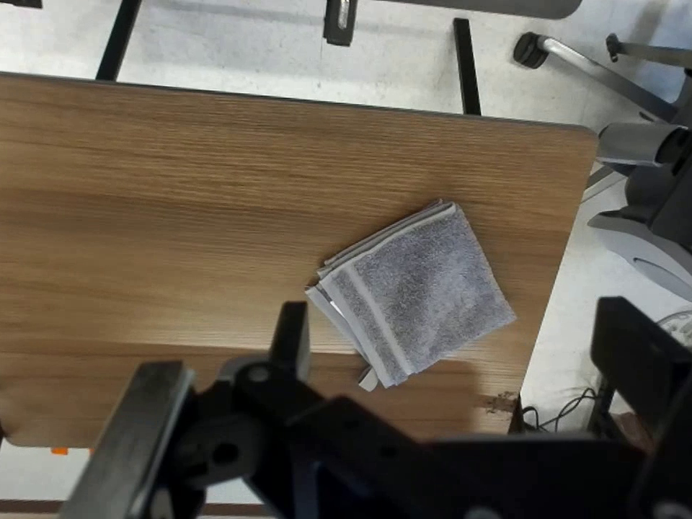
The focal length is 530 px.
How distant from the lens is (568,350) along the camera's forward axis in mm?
1538

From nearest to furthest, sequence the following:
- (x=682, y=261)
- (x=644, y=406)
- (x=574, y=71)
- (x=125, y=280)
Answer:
(x=644, y=406) → (x=125, y=280) → (x=682, y=261) → (x=574, y=71)

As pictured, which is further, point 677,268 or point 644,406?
point 677,268

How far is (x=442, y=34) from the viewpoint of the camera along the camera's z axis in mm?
1122

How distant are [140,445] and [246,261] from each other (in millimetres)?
488

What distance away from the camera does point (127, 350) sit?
0.63m

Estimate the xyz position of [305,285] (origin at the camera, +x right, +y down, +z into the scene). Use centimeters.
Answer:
(-4.4, 2.8, 58.8)

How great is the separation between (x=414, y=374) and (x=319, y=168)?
0.944 ft

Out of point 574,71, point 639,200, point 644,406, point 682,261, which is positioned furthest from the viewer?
point 574,71

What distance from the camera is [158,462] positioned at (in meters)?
0.09

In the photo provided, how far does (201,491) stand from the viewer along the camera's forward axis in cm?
11.4

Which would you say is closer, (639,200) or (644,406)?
(644,406)

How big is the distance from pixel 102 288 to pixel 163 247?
8.9cm

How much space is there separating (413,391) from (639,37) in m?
0.91

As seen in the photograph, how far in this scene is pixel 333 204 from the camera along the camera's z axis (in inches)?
21.45

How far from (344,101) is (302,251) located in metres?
0.71

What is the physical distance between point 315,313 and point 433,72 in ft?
2.50

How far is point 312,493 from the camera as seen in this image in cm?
9.8

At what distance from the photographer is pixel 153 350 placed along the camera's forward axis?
2.060 ft

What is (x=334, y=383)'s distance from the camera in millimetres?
662

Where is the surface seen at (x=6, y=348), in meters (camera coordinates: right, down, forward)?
(-0.390, 0.103, 0.626)

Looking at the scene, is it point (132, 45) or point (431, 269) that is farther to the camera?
point (132, 45)

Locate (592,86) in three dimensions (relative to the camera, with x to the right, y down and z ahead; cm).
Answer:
(54.0, -38.1, 114.2)
